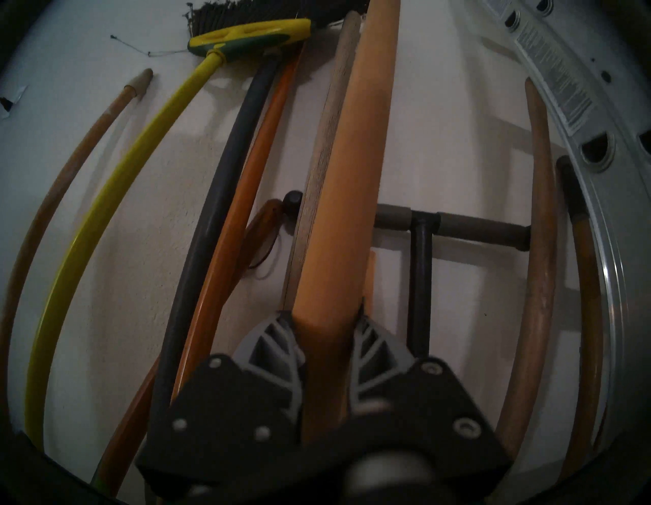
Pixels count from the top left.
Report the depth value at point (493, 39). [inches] 21.6 in, roughly.
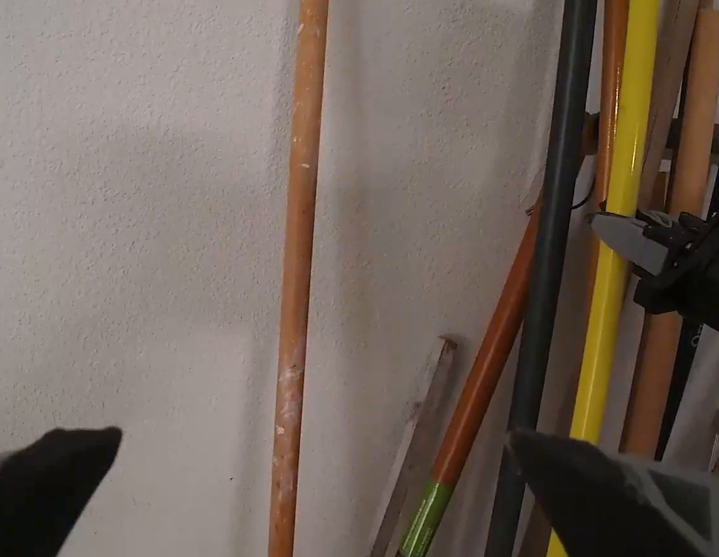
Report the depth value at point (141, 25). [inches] 19.7 in, roughly.
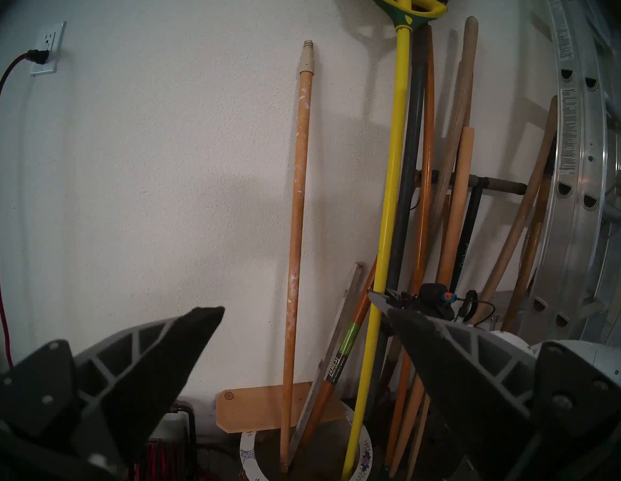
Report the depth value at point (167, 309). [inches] 23.8 in, roughly.
